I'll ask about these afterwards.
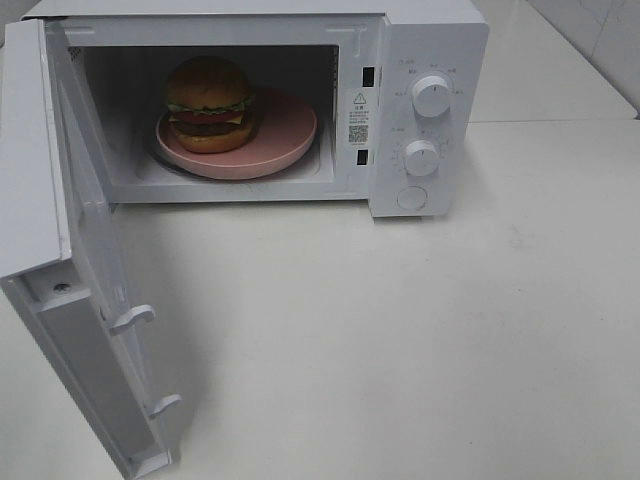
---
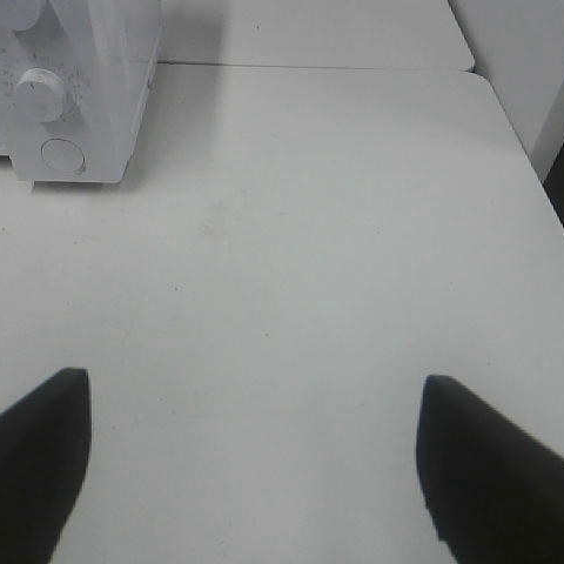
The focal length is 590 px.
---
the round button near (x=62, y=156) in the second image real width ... 0.035 m.
